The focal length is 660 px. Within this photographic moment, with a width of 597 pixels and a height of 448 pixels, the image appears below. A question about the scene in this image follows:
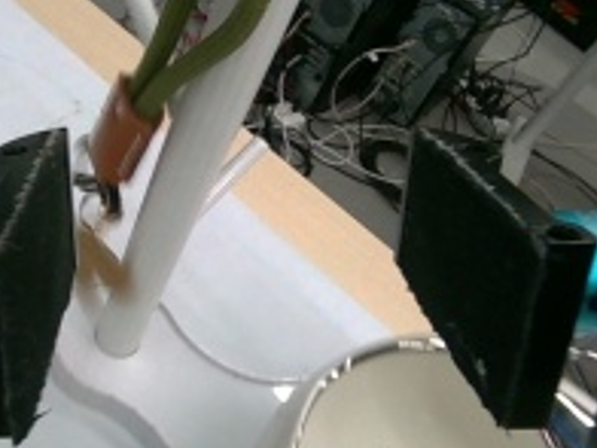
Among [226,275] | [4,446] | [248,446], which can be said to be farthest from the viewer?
[226,275]

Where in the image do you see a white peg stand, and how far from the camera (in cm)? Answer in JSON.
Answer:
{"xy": [211, 156], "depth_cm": 20.1}

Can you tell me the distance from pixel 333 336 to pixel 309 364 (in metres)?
0.026

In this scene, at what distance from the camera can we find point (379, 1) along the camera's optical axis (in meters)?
1.459

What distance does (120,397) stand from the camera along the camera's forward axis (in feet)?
0.859

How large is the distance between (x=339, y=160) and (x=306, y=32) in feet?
1.019

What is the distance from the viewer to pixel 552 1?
8.947ft

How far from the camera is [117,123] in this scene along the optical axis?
0.646 feet

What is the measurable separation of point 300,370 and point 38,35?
273 mm

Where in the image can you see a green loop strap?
(211, 22)

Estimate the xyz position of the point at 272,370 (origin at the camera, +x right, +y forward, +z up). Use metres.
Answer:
(-0.013, 0.309, -0.068)

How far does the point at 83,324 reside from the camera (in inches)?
10.82

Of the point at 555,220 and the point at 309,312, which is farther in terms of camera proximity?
the point at 309,312

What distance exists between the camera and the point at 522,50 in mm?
2507

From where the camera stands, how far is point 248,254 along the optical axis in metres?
0.359

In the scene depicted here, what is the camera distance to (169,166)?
0.203m

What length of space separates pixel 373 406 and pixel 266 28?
0.138 metres

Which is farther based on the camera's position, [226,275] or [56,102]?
[56,102]

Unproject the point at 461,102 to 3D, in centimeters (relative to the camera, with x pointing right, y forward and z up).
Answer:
(45.7, 201.2, 35.3)
